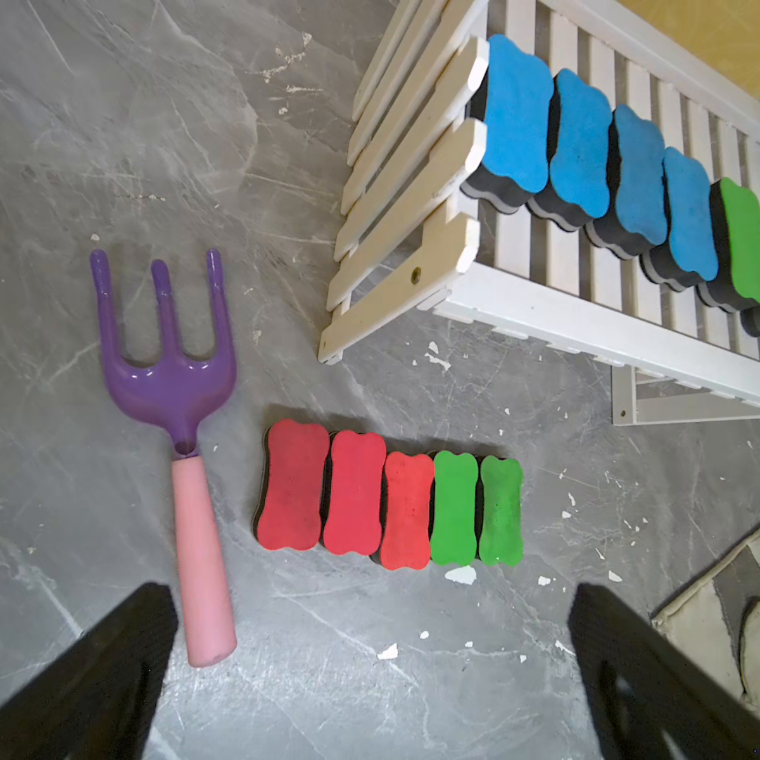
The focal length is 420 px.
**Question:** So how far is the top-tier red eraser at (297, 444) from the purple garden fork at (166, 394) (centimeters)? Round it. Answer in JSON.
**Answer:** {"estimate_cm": 8}

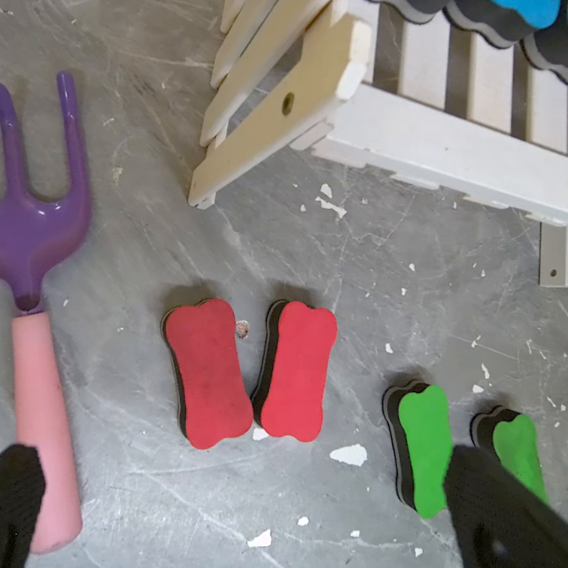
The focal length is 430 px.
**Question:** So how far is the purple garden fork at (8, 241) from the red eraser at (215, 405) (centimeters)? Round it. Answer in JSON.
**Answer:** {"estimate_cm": 13}

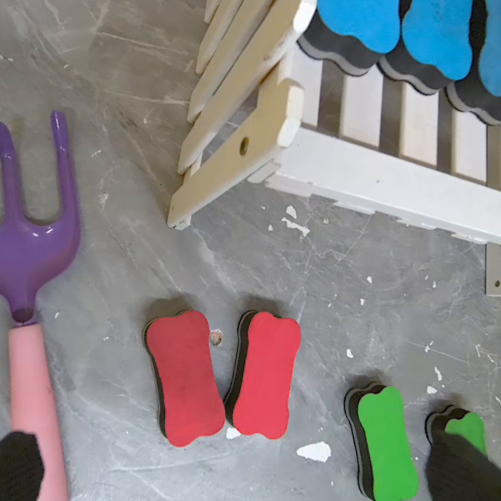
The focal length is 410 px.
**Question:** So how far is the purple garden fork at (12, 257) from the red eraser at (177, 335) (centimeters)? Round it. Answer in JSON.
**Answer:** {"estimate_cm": 10}

